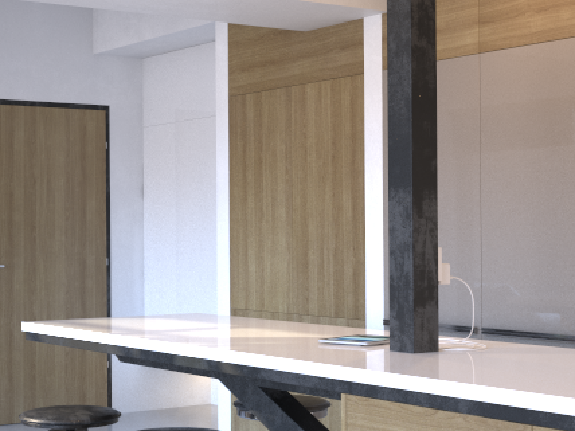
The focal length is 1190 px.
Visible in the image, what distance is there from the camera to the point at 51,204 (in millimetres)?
7860

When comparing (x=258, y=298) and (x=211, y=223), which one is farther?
(x=211, y=223)

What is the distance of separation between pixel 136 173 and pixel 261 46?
227 centimetres

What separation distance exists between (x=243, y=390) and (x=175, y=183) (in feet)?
13.5

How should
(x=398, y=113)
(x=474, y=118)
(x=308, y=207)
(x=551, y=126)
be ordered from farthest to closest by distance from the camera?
(x=308, y=207)
(x=474, y=118)
(x=551, y=126)
(x=398, y=113)

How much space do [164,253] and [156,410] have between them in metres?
1.14

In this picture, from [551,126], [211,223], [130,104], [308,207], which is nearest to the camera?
[551,126]

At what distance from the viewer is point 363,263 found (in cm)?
565

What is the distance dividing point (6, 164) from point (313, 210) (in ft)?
8.62

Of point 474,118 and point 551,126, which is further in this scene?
point 474,118

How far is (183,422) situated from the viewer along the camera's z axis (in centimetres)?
779

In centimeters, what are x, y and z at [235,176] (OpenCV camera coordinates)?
(-28, -21, 647)

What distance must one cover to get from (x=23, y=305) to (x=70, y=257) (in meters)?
0.47

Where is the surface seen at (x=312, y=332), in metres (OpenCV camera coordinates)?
(0.08, 0.40, 4.06)

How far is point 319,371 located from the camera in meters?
3.11

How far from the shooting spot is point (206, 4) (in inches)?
206

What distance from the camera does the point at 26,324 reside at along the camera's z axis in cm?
452

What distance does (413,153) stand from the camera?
3365 mm

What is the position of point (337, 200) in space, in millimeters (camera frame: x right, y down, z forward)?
(240, -71, 5800)

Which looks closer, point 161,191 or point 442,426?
point 442,426

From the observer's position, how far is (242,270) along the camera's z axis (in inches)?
253

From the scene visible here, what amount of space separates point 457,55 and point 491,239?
0.81 meters

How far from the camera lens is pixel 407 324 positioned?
337 cm
